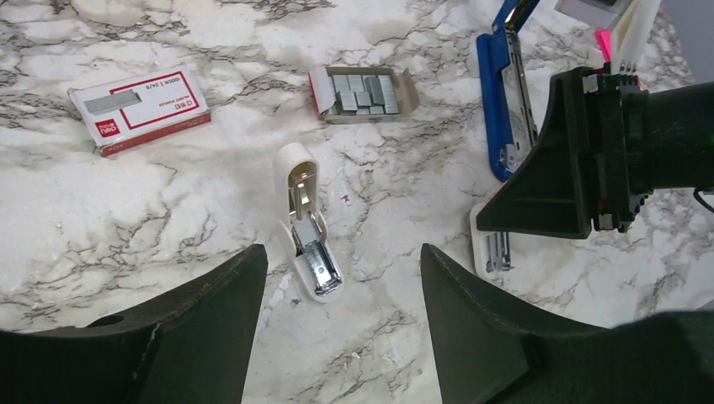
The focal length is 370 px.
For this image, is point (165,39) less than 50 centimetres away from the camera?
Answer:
Yes
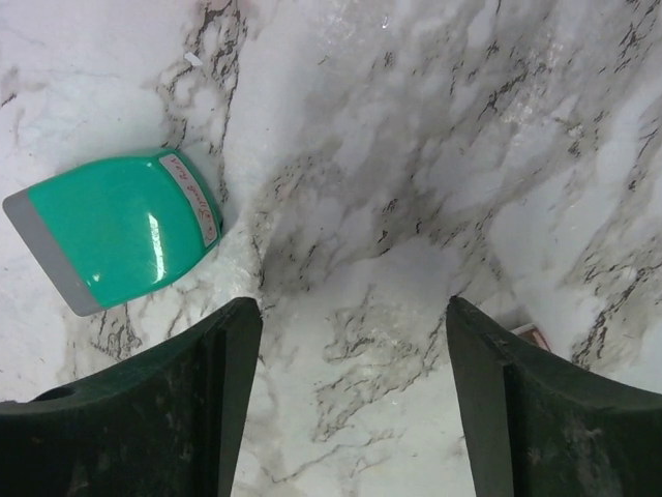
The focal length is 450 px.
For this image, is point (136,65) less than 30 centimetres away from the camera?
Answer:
Yes
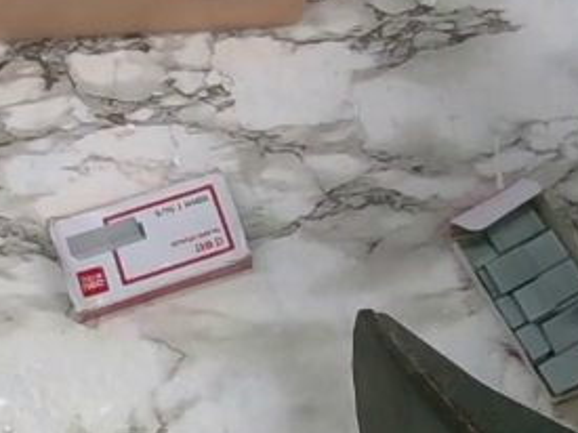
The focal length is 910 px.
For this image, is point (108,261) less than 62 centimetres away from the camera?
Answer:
Yes
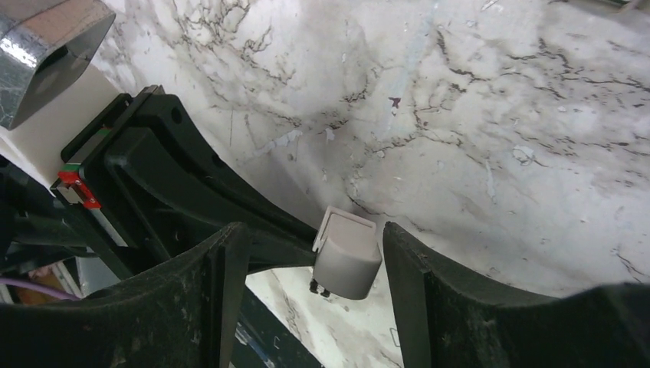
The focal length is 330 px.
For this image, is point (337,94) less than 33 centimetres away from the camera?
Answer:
Yes
